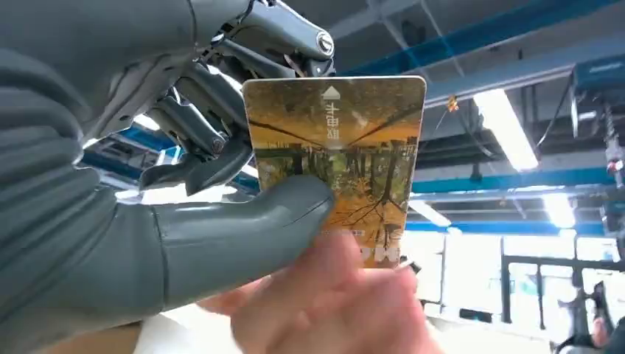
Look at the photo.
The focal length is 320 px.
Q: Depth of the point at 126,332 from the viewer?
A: 78.4 cm or so.
